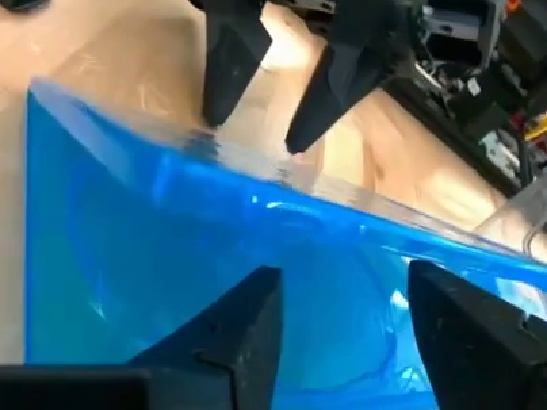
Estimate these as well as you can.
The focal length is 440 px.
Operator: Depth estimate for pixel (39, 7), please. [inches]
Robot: 7.8 inches.
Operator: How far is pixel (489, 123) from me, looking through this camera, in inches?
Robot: It's about 17.9 inches away.
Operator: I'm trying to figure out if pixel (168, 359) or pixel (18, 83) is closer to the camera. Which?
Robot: Closer: pixel (168, 359)
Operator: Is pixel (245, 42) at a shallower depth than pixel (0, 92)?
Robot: No.
